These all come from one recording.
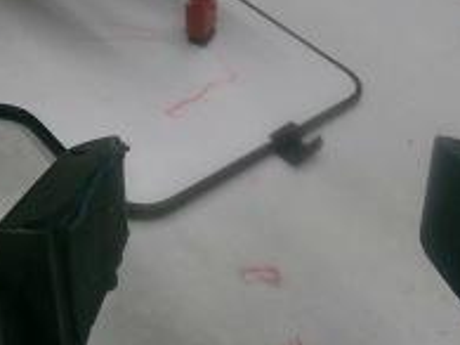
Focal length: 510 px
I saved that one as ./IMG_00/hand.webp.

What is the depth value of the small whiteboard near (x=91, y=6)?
0.271 m

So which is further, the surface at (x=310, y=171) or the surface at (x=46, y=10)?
The surface at (x=46, y=10)

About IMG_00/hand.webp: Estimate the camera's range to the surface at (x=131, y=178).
0.194 m

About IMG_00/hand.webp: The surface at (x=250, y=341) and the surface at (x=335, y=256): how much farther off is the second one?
0.031 m

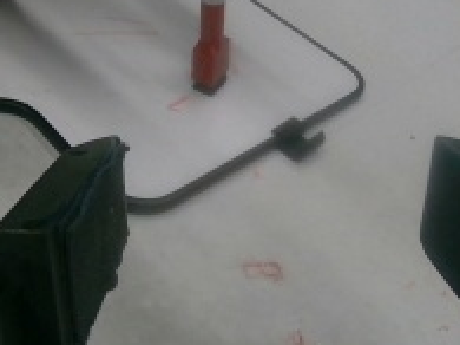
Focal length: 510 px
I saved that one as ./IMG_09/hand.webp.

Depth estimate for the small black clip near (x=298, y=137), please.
0.227 m

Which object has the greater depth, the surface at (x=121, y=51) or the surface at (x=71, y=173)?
The surface at (x=121, y=51)

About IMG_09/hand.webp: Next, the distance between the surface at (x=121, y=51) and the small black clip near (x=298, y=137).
0.095 m

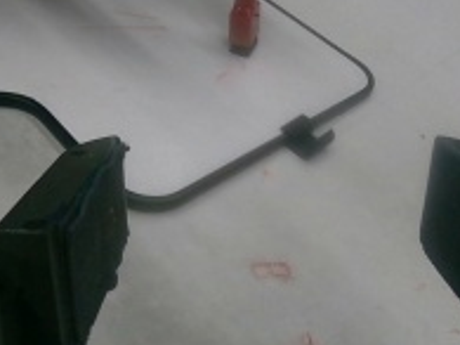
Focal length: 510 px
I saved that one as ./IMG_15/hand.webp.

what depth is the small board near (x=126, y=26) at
0.252 m

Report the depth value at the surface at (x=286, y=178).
0.209 m

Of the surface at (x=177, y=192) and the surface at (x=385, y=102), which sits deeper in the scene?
The surface at (x=385, y=102)

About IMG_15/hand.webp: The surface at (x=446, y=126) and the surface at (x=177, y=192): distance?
0.152 m

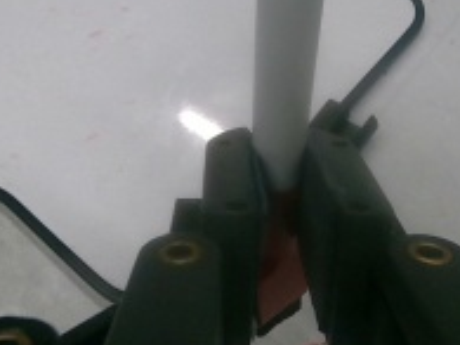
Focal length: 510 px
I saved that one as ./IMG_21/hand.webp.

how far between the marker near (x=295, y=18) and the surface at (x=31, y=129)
0.130 m

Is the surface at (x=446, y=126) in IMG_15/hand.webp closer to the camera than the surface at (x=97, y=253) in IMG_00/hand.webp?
No

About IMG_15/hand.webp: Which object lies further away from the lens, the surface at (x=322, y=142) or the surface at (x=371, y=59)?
The surface at (x=371, y=59)

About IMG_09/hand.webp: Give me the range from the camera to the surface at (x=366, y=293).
0.183 m

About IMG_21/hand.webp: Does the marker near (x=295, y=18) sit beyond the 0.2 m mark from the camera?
No

